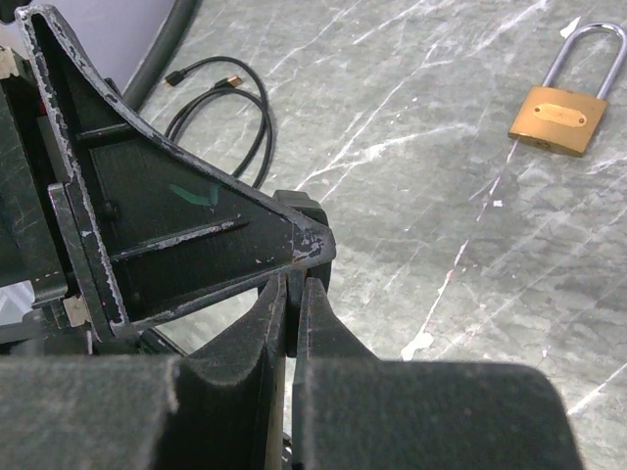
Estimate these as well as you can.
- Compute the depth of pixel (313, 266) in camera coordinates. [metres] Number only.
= 0.17
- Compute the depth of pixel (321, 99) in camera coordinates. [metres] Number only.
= 0.44
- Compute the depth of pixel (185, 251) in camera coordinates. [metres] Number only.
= 0.15
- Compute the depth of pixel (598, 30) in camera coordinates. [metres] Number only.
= 0.35
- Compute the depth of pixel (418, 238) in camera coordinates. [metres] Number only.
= 0.36
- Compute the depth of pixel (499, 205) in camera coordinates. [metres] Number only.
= 0.34
